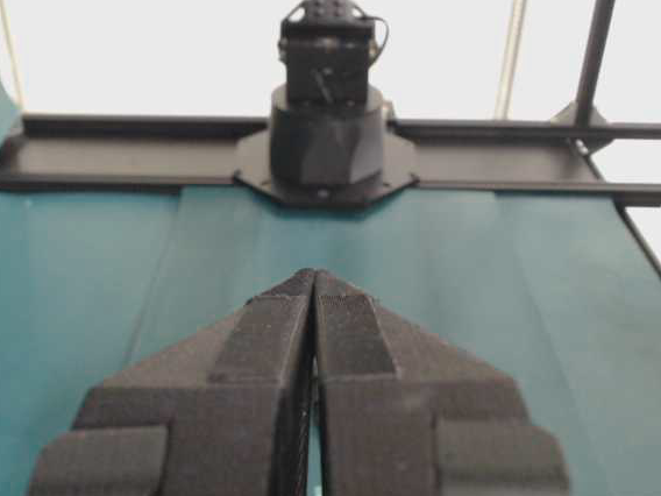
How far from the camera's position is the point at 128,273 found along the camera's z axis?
597 millimetres

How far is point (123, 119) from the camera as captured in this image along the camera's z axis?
0.851 metres

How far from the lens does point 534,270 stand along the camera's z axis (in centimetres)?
60.3

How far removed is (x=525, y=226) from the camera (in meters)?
0.667

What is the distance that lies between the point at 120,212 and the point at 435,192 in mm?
300

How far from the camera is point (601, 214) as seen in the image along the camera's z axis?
2.259 ft

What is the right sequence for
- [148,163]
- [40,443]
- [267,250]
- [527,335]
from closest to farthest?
[40,443] → [527,335] → [267,250] → [148,163]

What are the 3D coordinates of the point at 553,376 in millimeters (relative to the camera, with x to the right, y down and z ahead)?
(148, 85, 491)

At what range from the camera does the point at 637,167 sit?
0.853 meters

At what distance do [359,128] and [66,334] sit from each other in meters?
0.314

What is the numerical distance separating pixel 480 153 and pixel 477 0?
0.228 meters

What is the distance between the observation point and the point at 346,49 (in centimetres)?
63.0

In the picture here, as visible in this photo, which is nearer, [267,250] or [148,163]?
[267,250]

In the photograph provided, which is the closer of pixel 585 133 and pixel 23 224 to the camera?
pixel 23 224

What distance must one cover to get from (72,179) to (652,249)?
1.762ft

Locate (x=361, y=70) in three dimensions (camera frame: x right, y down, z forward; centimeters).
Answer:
(2.7, -15.5, 64.6)

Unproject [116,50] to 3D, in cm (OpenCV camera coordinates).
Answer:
(-27.1, -25.0, 93.9)

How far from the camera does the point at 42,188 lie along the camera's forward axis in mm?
721

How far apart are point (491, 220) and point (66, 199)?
0.401 m

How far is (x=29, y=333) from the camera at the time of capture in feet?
1.732

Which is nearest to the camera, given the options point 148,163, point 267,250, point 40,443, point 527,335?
point 40,443

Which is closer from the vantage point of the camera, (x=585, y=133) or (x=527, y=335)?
(x=527, y=335)

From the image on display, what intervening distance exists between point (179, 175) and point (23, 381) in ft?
1.002
